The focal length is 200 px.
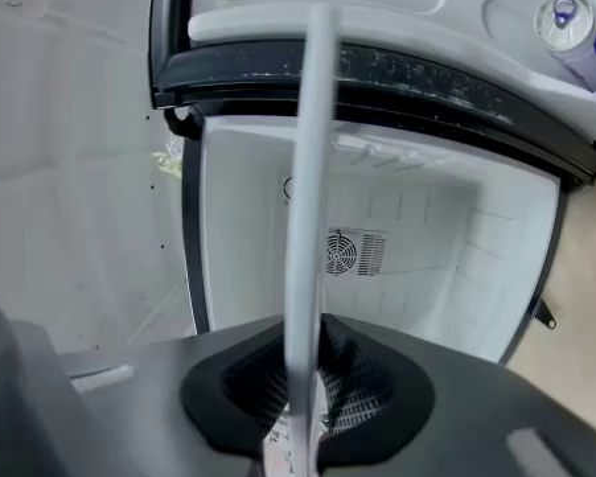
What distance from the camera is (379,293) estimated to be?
0.419m

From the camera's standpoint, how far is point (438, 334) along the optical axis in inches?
15.17

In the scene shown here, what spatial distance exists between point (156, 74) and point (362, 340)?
0.669ft

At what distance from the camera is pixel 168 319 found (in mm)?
3107

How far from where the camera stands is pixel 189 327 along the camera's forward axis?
10.011ft

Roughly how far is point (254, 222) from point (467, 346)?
0.452 metres

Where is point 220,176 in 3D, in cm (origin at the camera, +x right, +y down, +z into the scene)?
(-8.1, -6.3, 19.4)

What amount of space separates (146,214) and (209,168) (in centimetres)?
377.3

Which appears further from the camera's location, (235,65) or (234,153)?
(234,153)

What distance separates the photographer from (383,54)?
0.082m

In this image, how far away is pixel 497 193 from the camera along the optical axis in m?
0.235

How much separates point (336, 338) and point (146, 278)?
4.131 m

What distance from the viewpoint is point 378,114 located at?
13.7 cm

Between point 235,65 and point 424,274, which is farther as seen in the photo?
point 424,274

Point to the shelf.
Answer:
(308, 208)

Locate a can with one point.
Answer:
(562, 21)

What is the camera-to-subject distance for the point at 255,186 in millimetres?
295

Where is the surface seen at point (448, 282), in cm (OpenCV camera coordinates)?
(33.5, 10.4, 37.4)

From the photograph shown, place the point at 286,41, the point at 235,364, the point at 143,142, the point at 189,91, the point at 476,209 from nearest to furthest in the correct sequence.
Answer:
the point at 235,364
the point at 286,41
the point at 189,91
the point at 476,209
the point at 143,142
